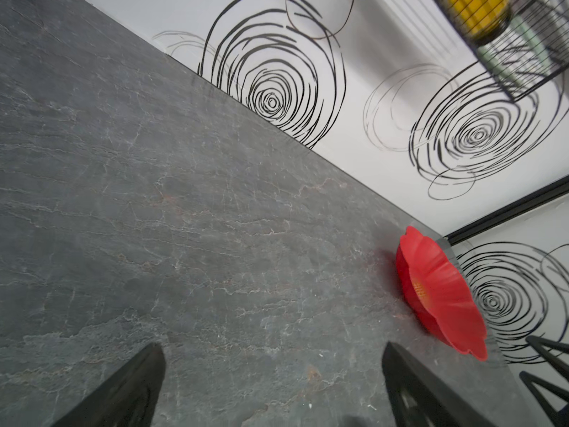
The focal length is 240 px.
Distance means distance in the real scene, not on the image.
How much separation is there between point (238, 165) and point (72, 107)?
214 mm

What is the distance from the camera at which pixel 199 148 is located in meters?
0.359

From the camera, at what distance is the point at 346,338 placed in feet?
1.103

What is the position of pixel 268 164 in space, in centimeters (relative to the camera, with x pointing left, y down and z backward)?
(3.1, -8.5, -44.1)

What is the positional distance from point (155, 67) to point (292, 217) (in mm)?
330

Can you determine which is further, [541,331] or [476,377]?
[541,331]

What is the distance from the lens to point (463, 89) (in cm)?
53.3

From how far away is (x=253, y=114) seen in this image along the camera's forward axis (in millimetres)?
502

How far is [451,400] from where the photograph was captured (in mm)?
65

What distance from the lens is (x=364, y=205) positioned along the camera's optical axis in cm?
58.9

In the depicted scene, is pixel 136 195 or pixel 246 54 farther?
pixel 246 54

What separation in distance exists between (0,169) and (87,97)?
5.25 inches

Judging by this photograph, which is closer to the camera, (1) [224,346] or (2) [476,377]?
(1) [224,346]

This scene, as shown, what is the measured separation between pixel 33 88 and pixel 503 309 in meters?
1.075

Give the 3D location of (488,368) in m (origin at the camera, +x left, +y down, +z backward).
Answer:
(-0.447, 0.318, -0.537)

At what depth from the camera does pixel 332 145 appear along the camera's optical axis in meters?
0.620

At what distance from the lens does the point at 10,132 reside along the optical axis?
0.219 metres
